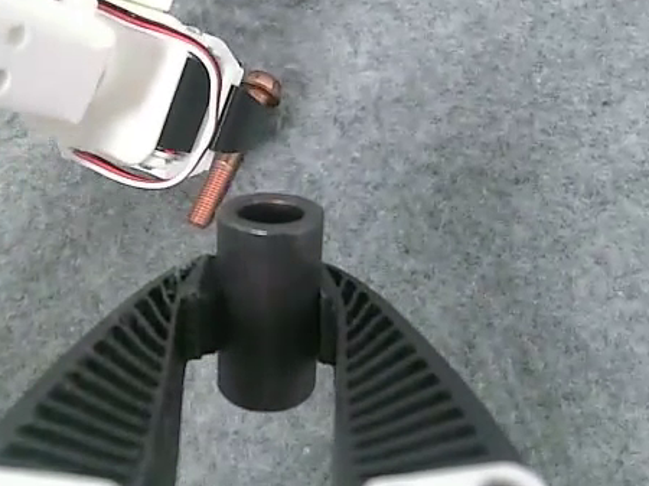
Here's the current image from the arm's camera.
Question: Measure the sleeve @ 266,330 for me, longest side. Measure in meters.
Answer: Maybe 0.042 meters.

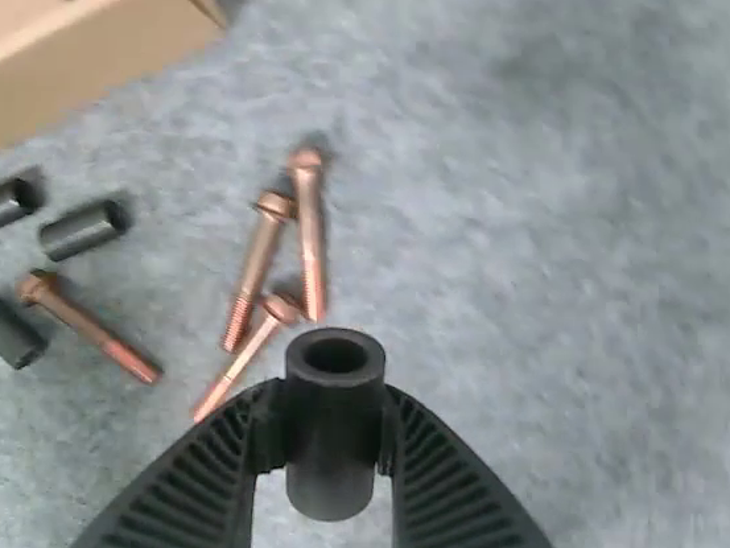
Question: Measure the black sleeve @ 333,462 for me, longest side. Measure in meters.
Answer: Maybe 0.042 meters.

